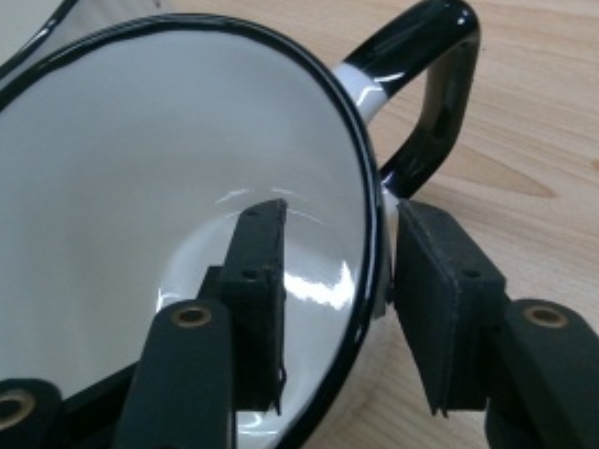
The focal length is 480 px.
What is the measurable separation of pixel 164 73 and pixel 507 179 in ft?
0.396

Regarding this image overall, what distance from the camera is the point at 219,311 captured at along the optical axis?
0.069 metres

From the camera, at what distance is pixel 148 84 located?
0.324ft

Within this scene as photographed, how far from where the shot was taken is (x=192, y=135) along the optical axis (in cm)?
11.2

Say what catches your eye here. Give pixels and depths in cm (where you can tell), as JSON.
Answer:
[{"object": "white enamel mug", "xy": [122, 199], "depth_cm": 12.3}, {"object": "black handle", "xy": [423, 82]}]

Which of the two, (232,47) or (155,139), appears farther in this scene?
(155,139)

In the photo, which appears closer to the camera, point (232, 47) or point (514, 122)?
point (232, 47)

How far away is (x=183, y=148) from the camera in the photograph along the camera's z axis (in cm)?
11.6

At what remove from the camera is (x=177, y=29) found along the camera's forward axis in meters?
0.090

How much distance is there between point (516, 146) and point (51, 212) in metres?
0.147

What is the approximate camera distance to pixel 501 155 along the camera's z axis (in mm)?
167

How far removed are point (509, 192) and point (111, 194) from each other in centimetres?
12.6

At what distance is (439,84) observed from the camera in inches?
4.60

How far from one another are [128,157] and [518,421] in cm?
9.6

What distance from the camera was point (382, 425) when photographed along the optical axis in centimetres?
14.7

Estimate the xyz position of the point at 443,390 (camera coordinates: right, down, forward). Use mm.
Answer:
(23, 26, 76)

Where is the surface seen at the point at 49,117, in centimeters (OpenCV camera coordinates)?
(-5.2, -2.2, 9.8)

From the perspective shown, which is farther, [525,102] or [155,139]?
[525,102]
